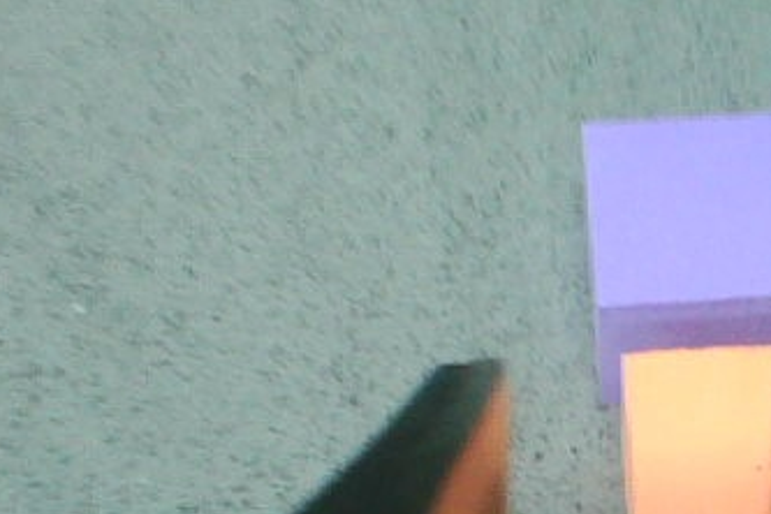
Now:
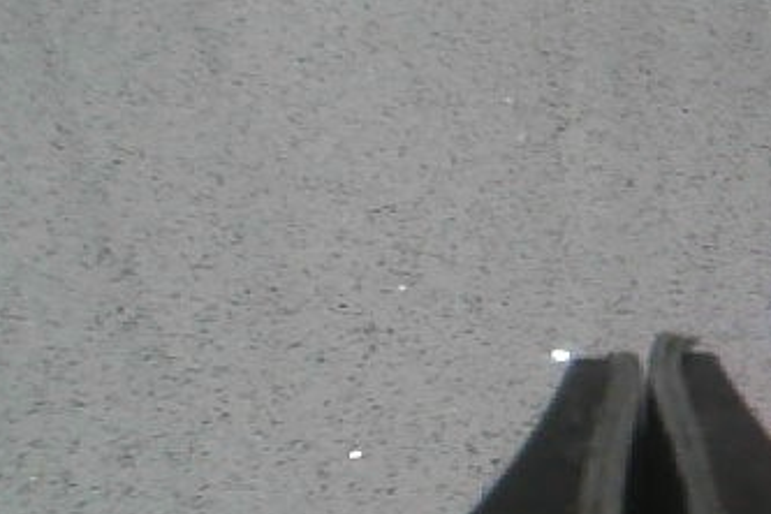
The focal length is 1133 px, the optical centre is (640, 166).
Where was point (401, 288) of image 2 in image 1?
[77, 308]
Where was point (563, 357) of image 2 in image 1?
[291, 388]
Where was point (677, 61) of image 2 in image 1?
out of view
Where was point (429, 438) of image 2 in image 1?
out of view
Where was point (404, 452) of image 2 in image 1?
out of view
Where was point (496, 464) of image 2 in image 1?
out of view
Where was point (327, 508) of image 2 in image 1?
out of view
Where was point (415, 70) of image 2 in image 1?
out of view
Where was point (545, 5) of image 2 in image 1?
out of view
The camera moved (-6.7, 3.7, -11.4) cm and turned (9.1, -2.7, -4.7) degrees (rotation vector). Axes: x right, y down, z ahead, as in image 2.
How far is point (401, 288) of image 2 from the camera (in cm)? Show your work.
Match in image 1: (77, 308)
Lens distortion: small
Corrected for the turn = (77, 308) rotated by (-9.1, 2.7, 4.7) degrees = (110, 445)
Shift in x = 110 − 401 = -291 px
Pixels from centre = 110 − 640 = -530 px
Depth = (focal length × move right − pixels from centre × move ahead) / shift = (1133 × (-6.7) − (-530) × (-11.4)) / (-291) = (-7591.1 − 6042) / (-291) = -13633.1 / (-291) = 46.8 cm
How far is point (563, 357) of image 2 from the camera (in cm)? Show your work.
Match in image 1: (291, 388)
Lens distortion: small
Corrected for the turn = (291, 388) rotated by (-9.1, 2.7, 4.7) degrees = (310, 549)
Shift in x = 310 − 563 = -253 px
Pixels from centre = 310 − 640 = -330 px
Depth = (focal length × move right − pixels from centre × move ahead) / shift = (1133 × (-6.7) − (-330) × (-11.4)) / (-253) = (-7591.1 − 3762) / (-253) = -11353.1 / (-253) = 44.9 cm
